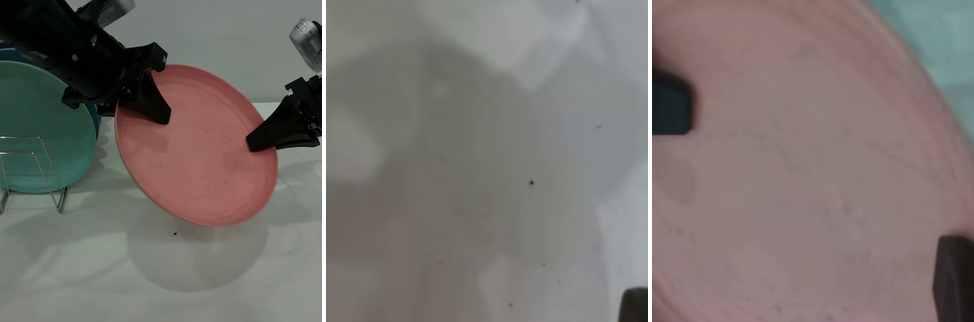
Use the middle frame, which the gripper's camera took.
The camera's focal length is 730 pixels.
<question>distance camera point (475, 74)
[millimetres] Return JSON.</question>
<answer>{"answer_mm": 295}</answer>
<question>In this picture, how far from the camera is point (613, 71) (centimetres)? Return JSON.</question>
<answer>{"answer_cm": 34.4}</answer>
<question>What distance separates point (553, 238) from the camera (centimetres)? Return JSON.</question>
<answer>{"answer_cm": 31.0}</answer>
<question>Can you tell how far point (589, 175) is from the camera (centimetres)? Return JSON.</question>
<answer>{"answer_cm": 32.7}</answer>
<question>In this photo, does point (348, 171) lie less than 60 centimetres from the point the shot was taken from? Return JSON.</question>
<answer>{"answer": true}</answer>
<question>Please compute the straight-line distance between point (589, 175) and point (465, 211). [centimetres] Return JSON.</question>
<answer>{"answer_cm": 6.9}</answer>
